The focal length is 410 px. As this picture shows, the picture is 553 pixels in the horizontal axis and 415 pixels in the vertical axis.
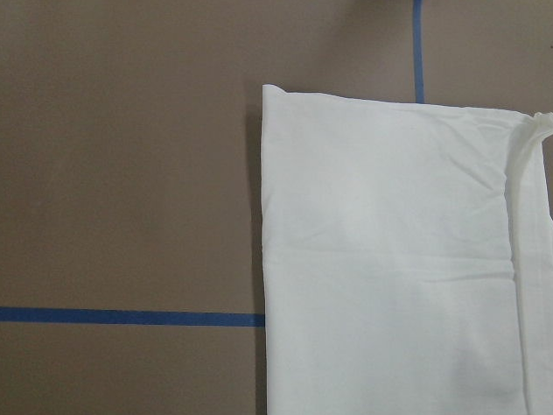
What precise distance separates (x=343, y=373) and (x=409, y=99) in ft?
0.88

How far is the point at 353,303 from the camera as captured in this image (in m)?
0.34

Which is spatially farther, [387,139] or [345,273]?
[387,139]

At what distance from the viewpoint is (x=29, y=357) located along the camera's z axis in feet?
0.92

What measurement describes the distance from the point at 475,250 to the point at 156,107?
1.052ft

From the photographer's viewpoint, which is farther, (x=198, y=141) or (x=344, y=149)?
(x=344, y=149)

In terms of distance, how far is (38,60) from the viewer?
32.7 cm

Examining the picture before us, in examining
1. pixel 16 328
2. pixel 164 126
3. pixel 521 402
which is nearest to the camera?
pixel 16 328

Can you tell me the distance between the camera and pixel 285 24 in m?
0.39

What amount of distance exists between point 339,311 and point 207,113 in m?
0.20

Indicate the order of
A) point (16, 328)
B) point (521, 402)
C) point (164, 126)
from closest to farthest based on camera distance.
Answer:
point (16, 328) < point (164, 126) < point (521, 402)

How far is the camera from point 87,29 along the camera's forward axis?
34.3 centimetres

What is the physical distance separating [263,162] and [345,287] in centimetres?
12.8

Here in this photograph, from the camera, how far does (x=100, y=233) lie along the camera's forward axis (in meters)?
0.31

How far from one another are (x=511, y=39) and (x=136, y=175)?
438mm

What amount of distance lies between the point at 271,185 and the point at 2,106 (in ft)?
0.71

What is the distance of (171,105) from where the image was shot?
347 mm

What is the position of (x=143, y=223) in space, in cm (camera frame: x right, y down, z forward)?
(-10.5, 1.3, 32.0)

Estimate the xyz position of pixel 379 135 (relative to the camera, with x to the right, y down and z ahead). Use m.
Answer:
(0.098, -0.069, 0.389)

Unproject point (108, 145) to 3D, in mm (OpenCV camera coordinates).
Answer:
(-134, -49, 326)

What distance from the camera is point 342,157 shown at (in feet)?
1.23

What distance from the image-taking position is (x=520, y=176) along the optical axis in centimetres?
42.4

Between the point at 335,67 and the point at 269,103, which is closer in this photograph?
the point at 269,103
